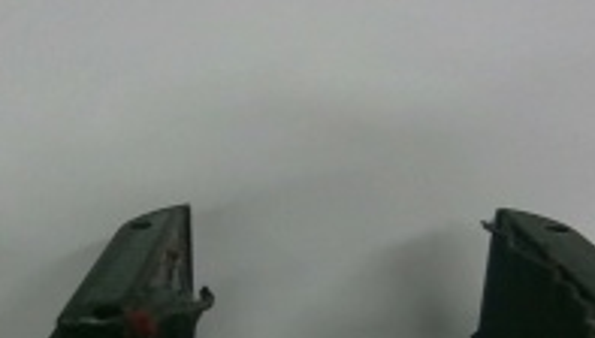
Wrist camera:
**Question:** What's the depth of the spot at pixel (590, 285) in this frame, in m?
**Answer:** About 0.077 meters.

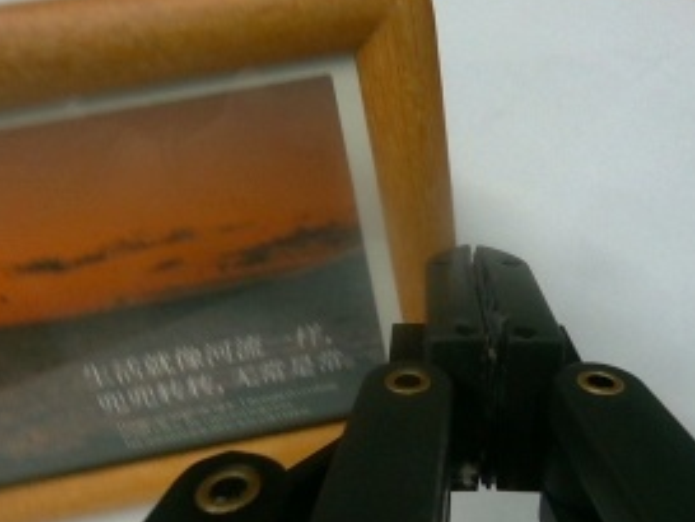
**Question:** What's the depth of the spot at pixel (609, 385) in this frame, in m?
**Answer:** About 0.069 meters.

